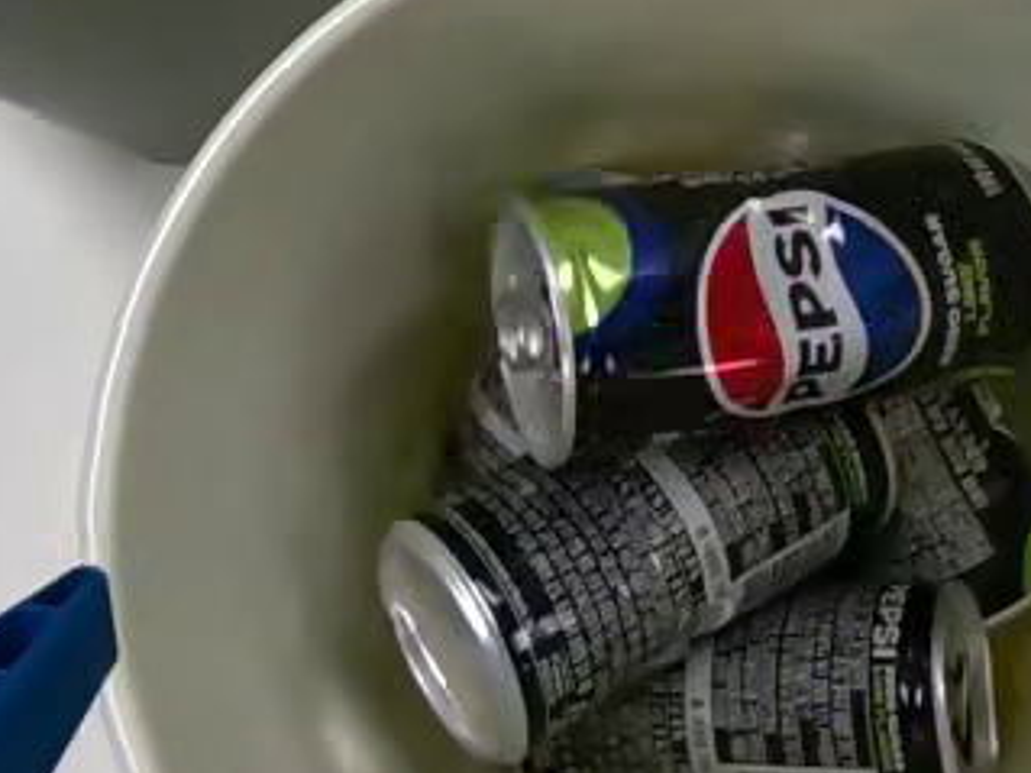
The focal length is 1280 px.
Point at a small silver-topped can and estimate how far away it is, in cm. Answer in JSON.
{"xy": [512, 606], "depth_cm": 24.4}
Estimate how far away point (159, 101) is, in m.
0.407
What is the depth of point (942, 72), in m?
0.256
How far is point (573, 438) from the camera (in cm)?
24.3
